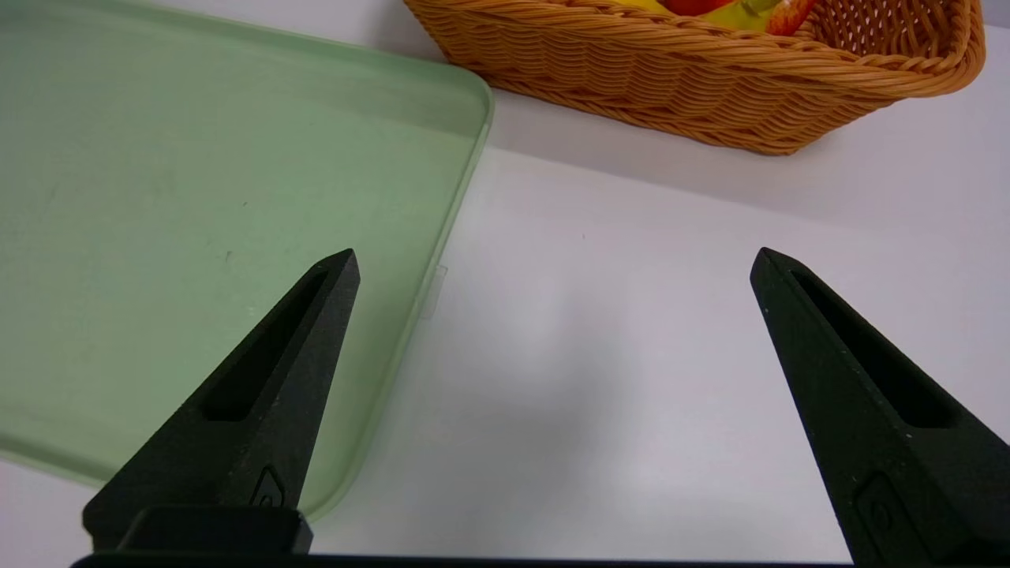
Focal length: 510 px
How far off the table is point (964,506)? approximately 16.8 centimetres
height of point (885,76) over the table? approximately 8.7 centimetres
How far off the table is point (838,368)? approximately 15.4 centimetres
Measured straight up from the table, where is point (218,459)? approximately 16.4 centimetres
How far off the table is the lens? approximately 23.1 centimetres
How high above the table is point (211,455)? approximately 16.3 centimetres
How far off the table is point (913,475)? approximately 16.4 centimetres
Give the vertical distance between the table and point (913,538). approximately 16.0 centimetres
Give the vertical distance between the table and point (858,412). approximately 15.6 centimetres
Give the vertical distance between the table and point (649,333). approximately 0.0 centimetres
